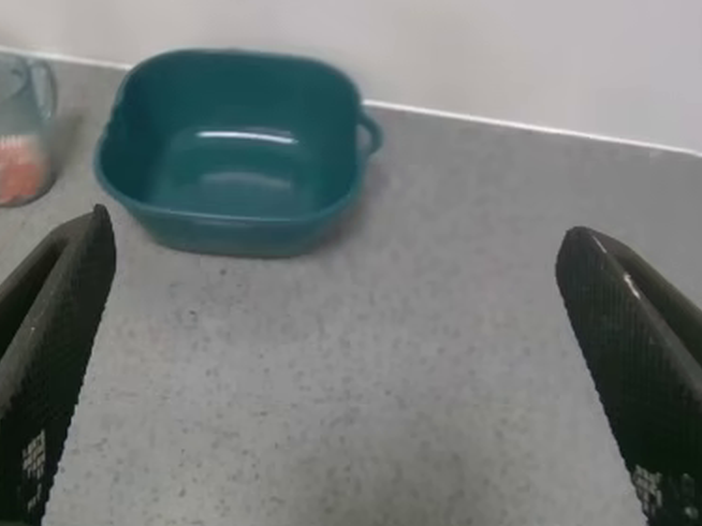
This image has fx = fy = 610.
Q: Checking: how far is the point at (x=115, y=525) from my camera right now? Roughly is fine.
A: The point at (x=115, y=525) sits about 35 centimetres away.
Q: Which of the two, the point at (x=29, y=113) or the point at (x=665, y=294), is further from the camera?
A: The farther one is the point at (x=29, y=113).
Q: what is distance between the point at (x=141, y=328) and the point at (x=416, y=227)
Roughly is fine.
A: roughly 25 centimetres
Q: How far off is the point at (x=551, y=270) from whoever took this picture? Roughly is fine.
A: Looks like 53 centimetres.
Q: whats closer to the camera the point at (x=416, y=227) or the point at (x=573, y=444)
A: I'd say the point at (x=573, y=444).
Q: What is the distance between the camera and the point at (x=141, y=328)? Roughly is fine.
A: The point at (x=141, y=328) sits about 44 centimetres away.
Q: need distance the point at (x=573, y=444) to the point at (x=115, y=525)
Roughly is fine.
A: Best guess: 30 centimetres.
